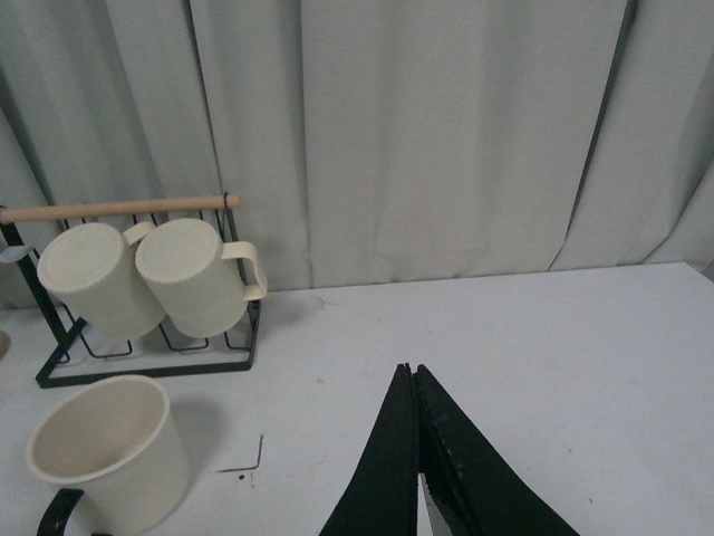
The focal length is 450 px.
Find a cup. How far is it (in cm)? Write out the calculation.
Location: (106, 448)
Endpoints: (64, 402), (182, 498)
Size in pixels = sqrt((182 - 64)^2 + (498 - 402)^2) = 152 px
Physical size ≈ 11.7 cm
Depth = focal length * physical size / size in pixels = 450 * 11.7 / 152 = 34.6 cm
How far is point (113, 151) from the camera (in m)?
0.464
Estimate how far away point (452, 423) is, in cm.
7.7
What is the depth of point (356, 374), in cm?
47.7
